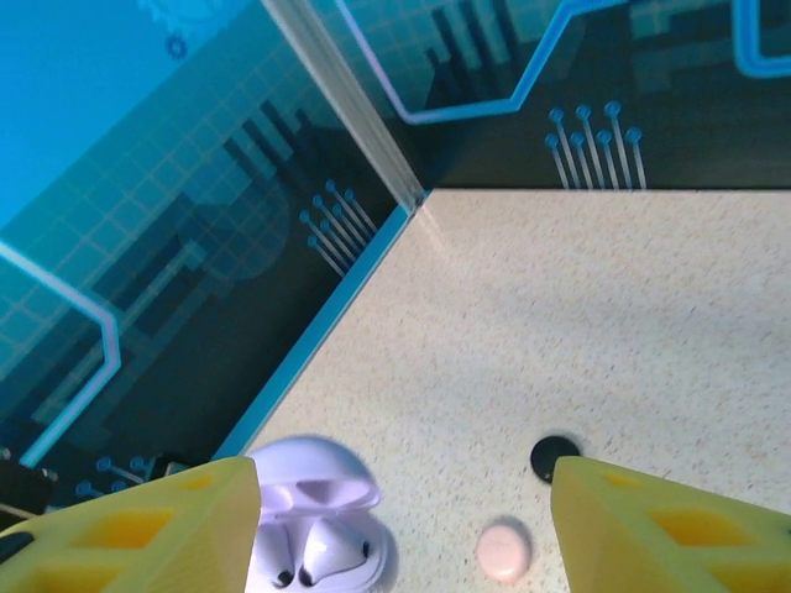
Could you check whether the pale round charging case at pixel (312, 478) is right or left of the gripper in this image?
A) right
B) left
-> B
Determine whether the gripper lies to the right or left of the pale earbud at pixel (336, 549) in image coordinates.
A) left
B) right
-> B
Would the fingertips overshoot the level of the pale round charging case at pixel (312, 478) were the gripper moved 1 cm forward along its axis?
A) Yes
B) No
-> B
